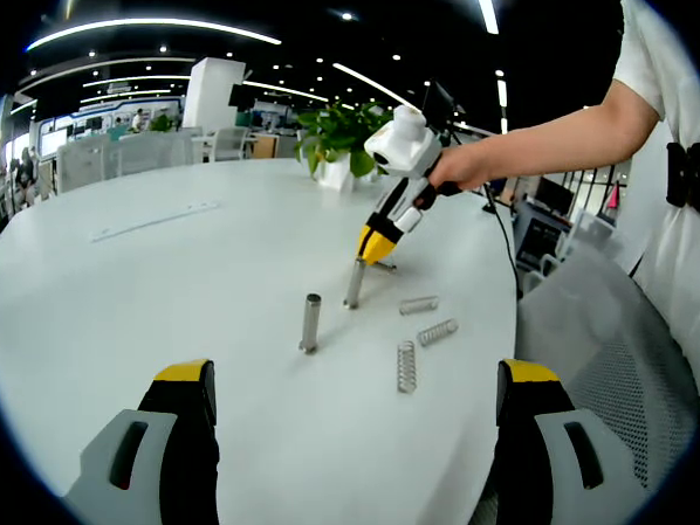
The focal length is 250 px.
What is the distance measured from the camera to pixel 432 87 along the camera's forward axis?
4.671 feet

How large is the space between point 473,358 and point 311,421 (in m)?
0.179

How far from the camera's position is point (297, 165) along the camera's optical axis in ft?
3.558

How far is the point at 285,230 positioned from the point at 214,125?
5.663 meters

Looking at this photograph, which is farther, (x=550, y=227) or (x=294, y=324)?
(x=550, y=227)

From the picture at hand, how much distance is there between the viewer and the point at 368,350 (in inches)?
8.76

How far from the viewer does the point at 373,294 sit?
0.306 meters

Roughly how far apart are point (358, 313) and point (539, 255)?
2857 mm

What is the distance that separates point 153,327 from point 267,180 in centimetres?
65.1

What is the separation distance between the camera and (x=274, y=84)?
5.183m

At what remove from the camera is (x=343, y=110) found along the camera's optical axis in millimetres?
675

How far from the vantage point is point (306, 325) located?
0.191 m

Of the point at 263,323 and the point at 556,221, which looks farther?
the point at 556,221

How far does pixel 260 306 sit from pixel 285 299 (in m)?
0.029

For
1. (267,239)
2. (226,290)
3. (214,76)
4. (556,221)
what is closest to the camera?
(226,290)

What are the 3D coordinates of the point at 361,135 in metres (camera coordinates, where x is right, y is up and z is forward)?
(0.032, 0.359, 0.632)

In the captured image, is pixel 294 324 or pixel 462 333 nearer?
pixel 294 324

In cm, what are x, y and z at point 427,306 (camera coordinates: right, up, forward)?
(9.6, -5.5, 29.2)

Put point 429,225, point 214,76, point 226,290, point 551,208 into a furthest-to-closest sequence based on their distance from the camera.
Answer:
point 214,76 → point 551,208 → point 429,225 → point 226,290

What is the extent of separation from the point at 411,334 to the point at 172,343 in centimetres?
23.8

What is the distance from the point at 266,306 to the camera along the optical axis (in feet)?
0.807

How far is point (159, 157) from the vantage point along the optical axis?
73.5 centimetres

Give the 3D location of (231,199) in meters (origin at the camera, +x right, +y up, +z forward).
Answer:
(-0.277, 0.147, 0.518)
